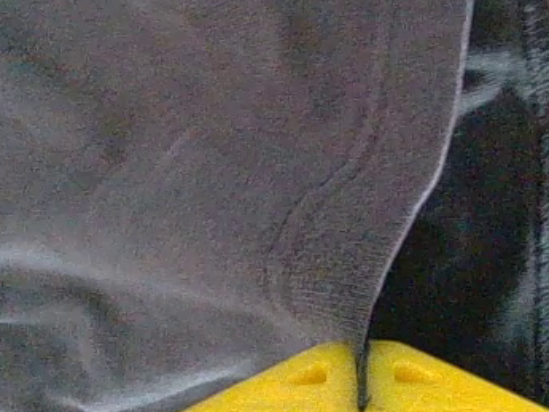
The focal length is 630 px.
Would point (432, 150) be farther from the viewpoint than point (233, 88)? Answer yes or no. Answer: No.
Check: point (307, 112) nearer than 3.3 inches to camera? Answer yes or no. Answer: No.
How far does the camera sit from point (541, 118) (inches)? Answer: 5.1 inches.
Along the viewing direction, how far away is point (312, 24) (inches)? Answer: 5.8 inches.
